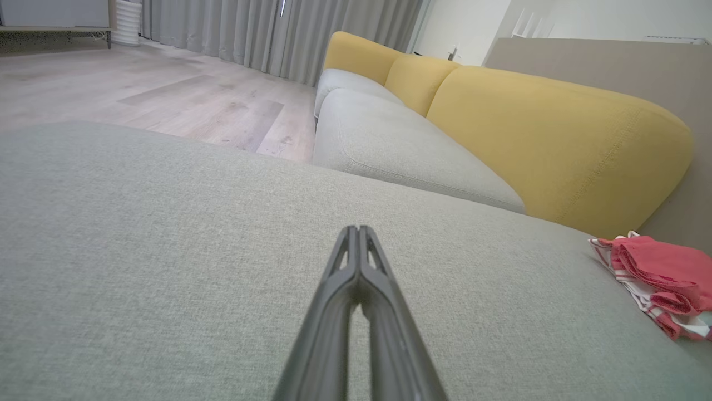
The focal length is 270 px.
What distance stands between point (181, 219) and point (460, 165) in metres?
0.690

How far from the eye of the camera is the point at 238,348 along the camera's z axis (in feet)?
0.495

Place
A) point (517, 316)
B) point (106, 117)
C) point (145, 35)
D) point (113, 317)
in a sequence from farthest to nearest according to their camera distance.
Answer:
point (145, 35) > point (106, 117) > point (517, 316) > point (113, 317)

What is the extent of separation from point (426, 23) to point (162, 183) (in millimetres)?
3333

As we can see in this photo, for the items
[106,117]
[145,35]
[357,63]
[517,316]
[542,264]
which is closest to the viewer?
[517,316]

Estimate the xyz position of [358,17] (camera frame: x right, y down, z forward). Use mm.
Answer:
(37, -2231, 3067)

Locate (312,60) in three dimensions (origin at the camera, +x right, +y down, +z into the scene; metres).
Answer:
(-0.517, -1.819, 3.246)

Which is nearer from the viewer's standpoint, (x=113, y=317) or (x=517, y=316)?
(x=113, y=317)

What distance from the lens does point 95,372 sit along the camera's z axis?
0.122 meters

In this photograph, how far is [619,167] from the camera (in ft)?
2.045

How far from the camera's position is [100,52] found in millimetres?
1888

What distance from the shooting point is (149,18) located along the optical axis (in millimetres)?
2809

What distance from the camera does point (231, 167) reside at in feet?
1.061

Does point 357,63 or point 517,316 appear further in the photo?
point 357,63

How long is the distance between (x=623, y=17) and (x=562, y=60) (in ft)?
1.295

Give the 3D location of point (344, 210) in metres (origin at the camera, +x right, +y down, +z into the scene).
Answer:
(-0.013, -0.002, 0.304)

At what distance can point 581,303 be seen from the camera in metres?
0.287

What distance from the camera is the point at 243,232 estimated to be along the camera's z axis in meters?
0.227

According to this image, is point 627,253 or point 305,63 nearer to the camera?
point 627,253

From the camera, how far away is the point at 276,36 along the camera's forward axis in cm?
307.2

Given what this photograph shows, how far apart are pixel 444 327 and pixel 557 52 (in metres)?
1.505

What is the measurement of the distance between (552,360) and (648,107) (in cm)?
75.8

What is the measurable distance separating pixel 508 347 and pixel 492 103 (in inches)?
42.60
